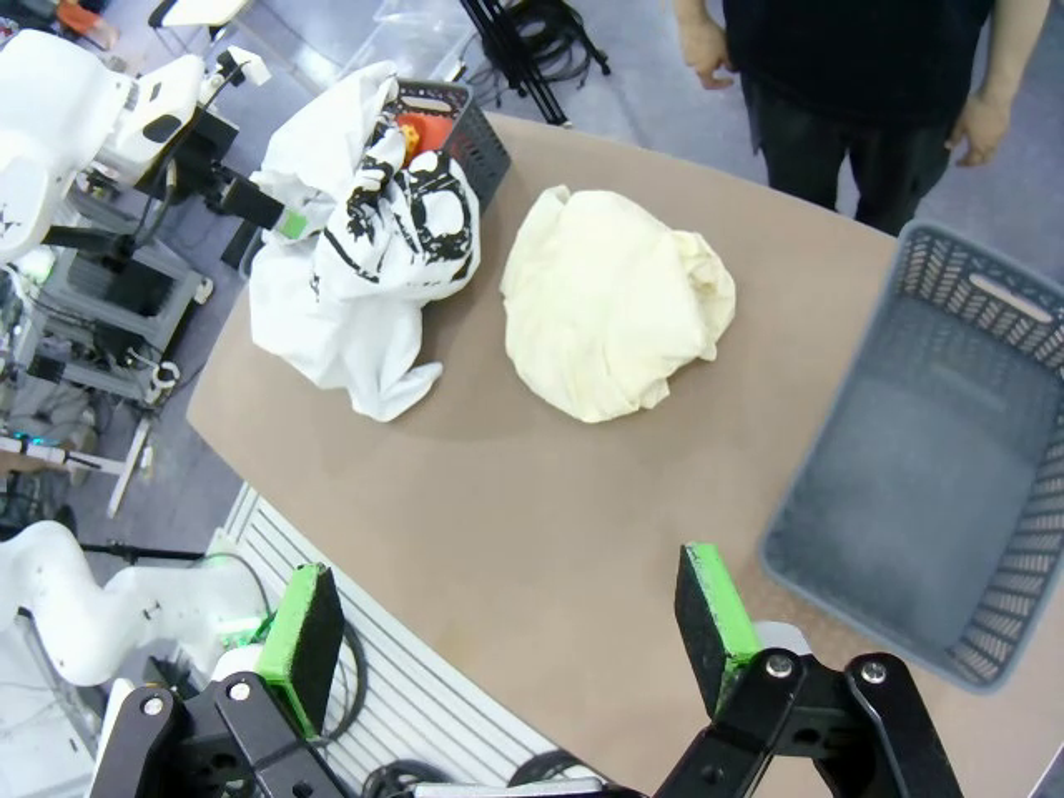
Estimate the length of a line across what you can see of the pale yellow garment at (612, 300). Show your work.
Actual span ~ 20.5 cm
Opposite edges: (560, 407), (654, 218)
Span in pixels = sqrt((654 - 560)**2 + (407 - 218)**2) = 211 px
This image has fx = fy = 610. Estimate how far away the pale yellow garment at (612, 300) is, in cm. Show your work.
Depth = focal length * actual span / span in pixels = 610 * 20.5 / 211 = 59.3 cm
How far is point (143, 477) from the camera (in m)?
2.22
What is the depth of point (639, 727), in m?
0.51
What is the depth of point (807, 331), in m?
0.53
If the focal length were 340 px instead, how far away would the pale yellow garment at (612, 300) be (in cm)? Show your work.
Depth = focal length * actual span / span in pixels = 340 * 20.5 / 211 = 33.0 cm
